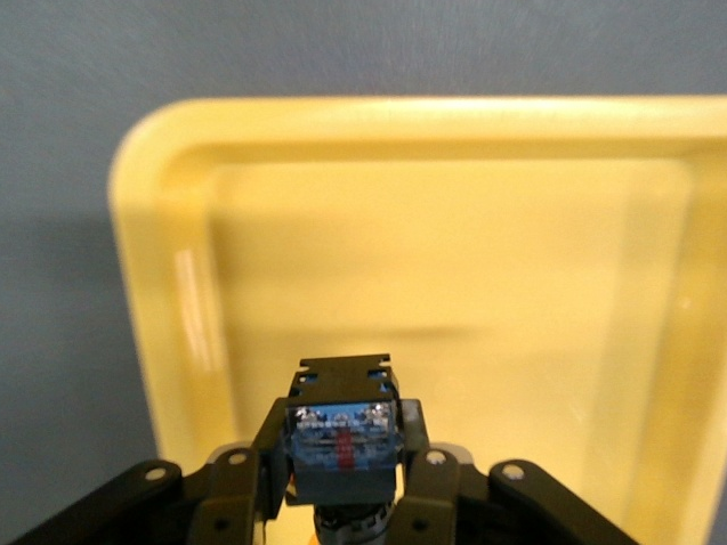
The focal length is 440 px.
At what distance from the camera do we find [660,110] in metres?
0.165

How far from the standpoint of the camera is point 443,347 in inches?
8.52

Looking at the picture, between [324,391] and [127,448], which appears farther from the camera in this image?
[127,448]

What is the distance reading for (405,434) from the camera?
0.133 m

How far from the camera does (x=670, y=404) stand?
0.225 m

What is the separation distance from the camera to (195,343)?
18.6cm

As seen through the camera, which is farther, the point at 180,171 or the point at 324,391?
the point at 180,171

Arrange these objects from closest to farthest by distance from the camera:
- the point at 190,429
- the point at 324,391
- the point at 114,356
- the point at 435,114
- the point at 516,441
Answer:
the point at 324,391, the point at 435,114, the point at 190,429, the point at 114,356, the point at 516,441

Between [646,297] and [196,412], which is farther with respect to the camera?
[646,297]

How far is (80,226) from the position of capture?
195mm

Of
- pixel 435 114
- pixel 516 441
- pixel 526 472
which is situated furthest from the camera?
pixel 516 441

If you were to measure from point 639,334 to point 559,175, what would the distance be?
0.312ft

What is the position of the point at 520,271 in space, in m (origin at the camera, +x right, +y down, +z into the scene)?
(0.074, 0.000, 0.207)

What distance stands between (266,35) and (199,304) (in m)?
0.113

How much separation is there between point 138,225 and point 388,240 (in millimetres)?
101

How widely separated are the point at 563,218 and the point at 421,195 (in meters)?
0.067

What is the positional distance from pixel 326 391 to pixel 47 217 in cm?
15.1

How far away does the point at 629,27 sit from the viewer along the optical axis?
17.9 centimetres

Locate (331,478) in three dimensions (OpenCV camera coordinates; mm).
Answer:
(-10, 64, 136)

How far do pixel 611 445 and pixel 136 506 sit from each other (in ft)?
0.785

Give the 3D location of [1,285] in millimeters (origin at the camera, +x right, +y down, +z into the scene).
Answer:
(-165, 6, 201)

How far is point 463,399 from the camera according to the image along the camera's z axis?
0.226 m

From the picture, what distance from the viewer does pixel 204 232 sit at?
0.612ft
